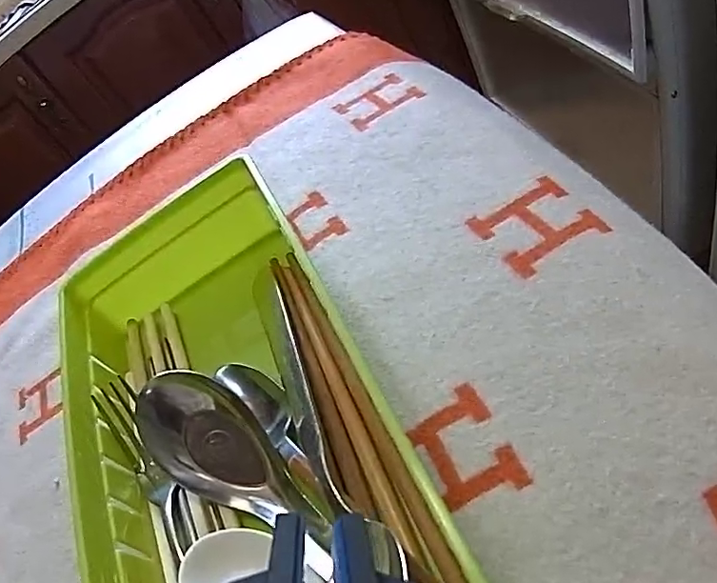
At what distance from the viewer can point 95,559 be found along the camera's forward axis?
16.7 cm

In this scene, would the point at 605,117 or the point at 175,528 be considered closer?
the point at 175,528

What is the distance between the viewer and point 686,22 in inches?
20.71

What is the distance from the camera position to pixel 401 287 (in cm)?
24.7

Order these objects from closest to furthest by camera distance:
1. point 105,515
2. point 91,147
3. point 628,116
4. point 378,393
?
point 378,393 → point 105,515 → point 628,116 → point 91,147

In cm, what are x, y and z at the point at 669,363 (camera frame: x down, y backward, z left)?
(2.1, -18.1, -10.9)

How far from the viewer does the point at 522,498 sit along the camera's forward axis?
172mm

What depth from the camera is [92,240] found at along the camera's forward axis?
0.38 m

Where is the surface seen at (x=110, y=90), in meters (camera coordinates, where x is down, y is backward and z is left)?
(-0.388, -0.974, 0.447)

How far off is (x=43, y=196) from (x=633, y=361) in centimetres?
51.8

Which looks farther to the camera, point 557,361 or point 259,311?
point 259,311

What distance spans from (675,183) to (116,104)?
94.1 centimetres

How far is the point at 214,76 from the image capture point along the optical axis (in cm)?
49.2

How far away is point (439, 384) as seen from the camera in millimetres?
211

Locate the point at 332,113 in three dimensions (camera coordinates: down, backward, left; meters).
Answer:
(-0.113, -0.358, 0.015)

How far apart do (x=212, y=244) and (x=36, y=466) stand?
6.08 inches

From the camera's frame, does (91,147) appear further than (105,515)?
Yes

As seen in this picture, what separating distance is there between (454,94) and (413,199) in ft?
0.30

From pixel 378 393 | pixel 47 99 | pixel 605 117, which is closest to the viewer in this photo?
pixel 378 393

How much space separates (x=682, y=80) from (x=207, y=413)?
65.2 cm

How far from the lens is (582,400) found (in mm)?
186

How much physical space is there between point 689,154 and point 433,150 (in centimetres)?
53.7

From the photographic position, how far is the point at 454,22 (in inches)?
44.17
